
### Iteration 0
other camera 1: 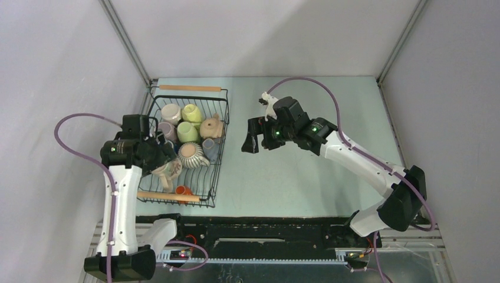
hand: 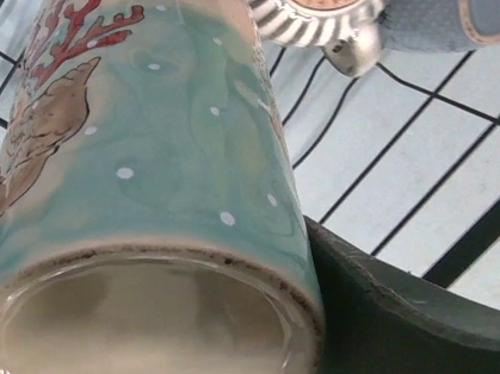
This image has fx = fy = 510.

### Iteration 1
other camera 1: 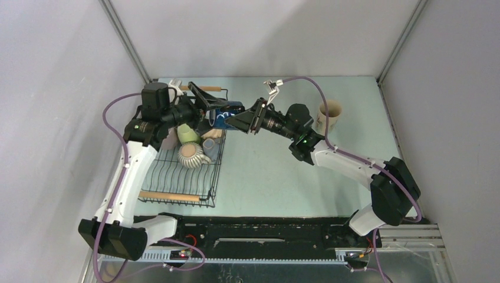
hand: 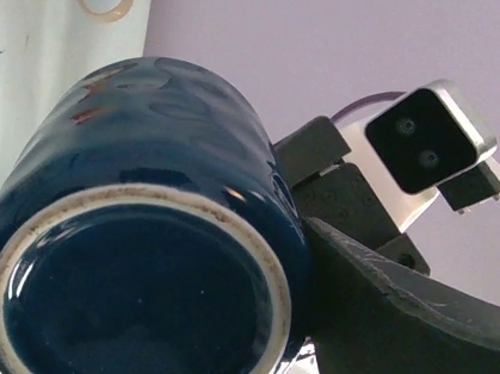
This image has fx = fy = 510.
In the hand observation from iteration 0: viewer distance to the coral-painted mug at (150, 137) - 9.8 centimetres
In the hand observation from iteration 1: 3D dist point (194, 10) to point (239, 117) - 78.2 centimetres

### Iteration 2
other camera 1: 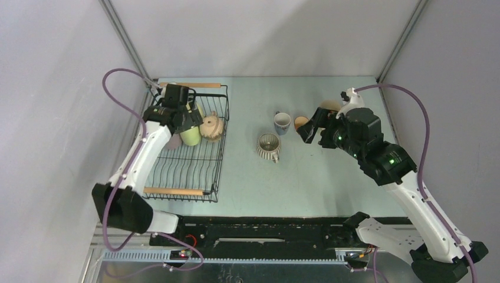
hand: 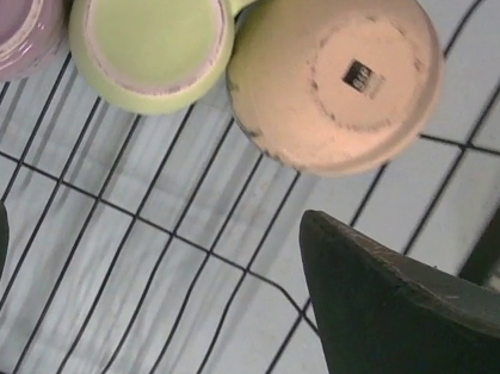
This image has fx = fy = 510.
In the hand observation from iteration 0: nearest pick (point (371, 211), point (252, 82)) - point (252, 82)
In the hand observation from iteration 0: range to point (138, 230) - 8.3 centimetres
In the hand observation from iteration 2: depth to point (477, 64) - 36.8 centimetres
